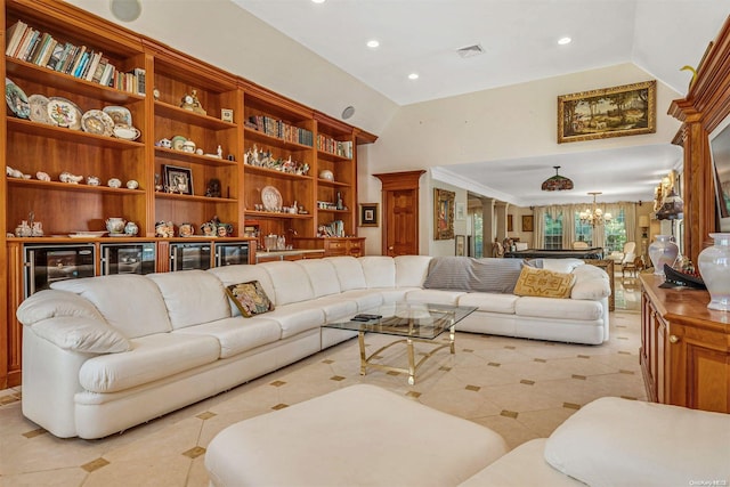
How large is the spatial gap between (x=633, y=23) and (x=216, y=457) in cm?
536

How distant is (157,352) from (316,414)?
1431mm

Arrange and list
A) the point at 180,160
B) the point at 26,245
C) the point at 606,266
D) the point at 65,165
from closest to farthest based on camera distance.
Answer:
the point at 26,245, the point at 65,165, the point at 180,160, the point at 606,266

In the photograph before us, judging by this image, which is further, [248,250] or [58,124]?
[248,250]

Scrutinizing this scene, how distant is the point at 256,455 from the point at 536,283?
4112mm

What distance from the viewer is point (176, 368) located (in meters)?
2.63

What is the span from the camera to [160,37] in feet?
13.0

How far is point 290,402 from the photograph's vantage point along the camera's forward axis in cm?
287

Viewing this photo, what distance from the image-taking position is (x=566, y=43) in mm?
4852

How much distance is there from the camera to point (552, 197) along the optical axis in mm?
13852

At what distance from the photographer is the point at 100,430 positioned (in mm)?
2281

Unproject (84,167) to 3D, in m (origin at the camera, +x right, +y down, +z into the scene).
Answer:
(-2.63, -0.72, 3.92)

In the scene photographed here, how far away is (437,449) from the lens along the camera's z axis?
1342 mm

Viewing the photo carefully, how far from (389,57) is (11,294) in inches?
179

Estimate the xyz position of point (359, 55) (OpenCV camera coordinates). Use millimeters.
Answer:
(-64, -2344, 5188)

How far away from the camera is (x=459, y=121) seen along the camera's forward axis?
22.1 ft

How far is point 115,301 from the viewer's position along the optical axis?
2.90 metres

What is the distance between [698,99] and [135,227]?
493cm

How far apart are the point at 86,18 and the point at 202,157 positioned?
1583 millimetres

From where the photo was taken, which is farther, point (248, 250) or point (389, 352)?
point (248, 250)

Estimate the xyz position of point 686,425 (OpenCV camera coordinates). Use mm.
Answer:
(844, 480, 1095)

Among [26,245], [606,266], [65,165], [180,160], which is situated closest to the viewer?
[26,245]

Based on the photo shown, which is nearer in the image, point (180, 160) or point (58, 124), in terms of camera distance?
point (58, 124)
